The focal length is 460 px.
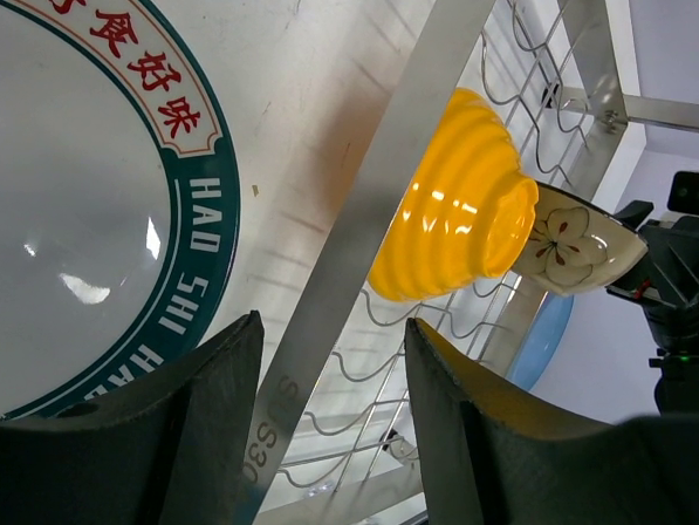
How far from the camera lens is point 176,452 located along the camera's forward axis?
7.9 centimetres

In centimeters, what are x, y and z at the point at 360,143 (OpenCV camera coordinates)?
(0.6, -7.2, 28.1)

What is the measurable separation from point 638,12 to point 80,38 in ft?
2.01

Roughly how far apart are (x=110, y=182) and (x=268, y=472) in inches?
5.72

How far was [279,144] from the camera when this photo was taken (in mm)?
238

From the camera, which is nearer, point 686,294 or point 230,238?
point 230,238

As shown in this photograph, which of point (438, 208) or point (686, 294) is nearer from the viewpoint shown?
point (438, 208)

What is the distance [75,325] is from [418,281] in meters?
0.16

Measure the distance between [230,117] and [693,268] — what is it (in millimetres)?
371

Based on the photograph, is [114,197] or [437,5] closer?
[437,5]

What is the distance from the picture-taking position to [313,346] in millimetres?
204

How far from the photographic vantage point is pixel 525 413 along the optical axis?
0.07 m

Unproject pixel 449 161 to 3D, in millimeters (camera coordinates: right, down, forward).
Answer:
(46, -47, 214)

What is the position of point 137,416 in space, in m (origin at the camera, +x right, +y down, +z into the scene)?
(-0.032, 0.024, 0.069)

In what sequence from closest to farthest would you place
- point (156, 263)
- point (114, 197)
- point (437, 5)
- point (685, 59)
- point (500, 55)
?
point (437, 5) → point (114, 197) → point (156, 263) → point (500, 55) → point (685, 59)

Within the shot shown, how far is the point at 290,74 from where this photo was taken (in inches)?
8.94

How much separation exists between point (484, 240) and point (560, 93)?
0.30 meters

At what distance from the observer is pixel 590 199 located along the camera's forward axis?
0.43m

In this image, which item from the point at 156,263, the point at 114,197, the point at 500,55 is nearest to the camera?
the point at 114,197

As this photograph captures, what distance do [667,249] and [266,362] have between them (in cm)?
32.2

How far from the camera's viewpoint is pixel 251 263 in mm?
253

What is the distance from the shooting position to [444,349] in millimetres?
112

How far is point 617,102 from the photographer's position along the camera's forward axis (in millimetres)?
394
